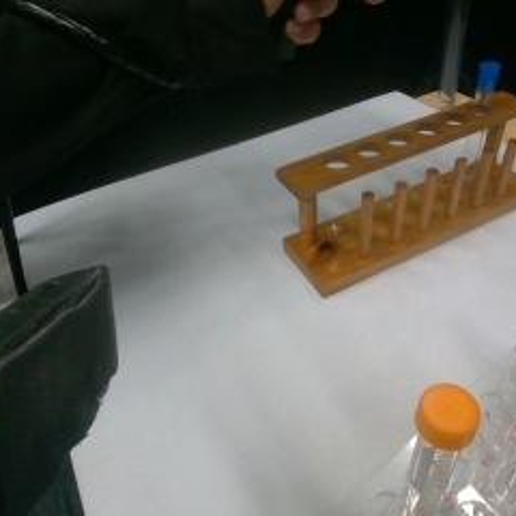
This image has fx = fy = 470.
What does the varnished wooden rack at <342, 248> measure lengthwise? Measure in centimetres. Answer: Somewhere around 20.4 cm.
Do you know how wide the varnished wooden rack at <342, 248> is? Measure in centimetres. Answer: Something like 10.4 cm.
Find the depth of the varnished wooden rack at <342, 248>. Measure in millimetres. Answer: Approximately 388 mm.
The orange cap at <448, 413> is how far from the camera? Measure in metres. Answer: 0.159 m or so.
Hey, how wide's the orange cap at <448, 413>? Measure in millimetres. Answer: 20 mm or so.
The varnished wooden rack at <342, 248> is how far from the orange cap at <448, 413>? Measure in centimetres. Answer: roughly 23.7 cm
